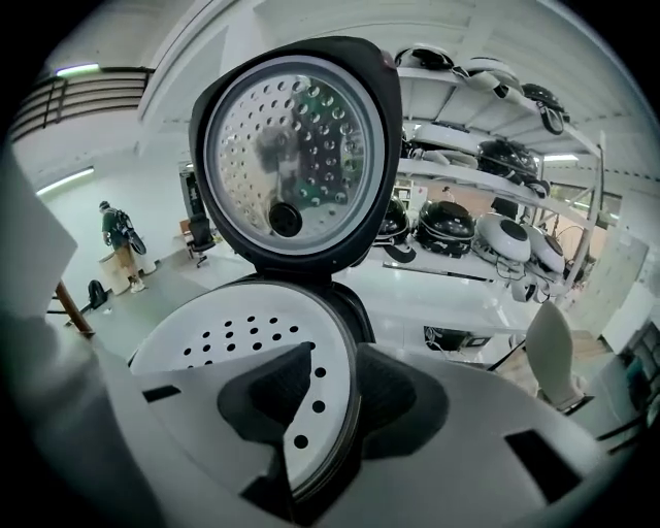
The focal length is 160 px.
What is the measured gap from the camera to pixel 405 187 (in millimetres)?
4586

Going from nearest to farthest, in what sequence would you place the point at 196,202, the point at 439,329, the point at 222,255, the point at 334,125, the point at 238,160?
the point at 334,125 → the point at 238,160 → the point at 439,329 → the point at 222,255 → the point at 196,202

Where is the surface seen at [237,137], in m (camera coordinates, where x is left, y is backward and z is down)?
(0.117, -0.138, -0.160)

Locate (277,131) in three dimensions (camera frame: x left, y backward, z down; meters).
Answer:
(0.060, -0.130, -0.148)

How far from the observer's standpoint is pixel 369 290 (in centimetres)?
114.1

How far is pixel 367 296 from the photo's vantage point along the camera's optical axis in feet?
3.553

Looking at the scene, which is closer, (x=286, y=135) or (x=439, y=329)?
(x=286, y=135)

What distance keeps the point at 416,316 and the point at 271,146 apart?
1.051 m

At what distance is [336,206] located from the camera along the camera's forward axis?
16.9cm

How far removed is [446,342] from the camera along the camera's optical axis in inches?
41.21

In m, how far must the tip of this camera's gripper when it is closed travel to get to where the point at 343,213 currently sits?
0.134

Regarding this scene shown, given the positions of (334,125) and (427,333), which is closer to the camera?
(334,125)

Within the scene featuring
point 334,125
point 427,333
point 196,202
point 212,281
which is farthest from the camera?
point 196,202

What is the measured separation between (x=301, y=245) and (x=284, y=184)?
0.082 meters

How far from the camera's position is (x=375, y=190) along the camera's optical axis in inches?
5.61

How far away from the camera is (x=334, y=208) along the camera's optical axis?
171 millimetres

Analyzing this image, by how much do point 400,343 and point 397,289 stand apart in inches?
19.09

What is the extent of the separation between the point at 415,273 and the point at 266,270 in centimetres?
135.2

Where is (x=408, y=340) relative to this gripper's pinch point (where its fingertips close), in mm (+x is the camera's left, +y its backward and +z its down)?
(-646, -1087, 562)

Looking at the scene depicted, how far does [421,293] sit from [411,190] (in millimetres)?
4891

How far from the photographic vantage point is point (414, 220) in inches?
36.49

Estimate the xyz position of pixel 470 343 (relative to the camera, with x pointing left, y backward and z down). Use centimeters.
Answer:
(-119.7, -102.6, 65.8)

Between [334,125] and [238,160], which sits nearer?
[334,125]

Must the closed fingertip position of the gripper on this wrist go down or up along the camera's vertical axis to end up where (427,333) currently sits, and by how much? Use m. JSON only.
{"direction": "down", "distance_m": 0.508}

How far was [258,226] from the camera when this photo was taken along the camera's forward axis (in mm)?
207

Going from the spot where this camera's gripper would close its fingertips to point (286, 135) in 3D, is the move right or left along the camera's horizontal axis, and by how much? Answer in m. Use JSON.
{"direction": "left", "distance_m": 0.044}

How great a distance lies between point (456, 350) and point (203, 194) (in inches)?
68.72
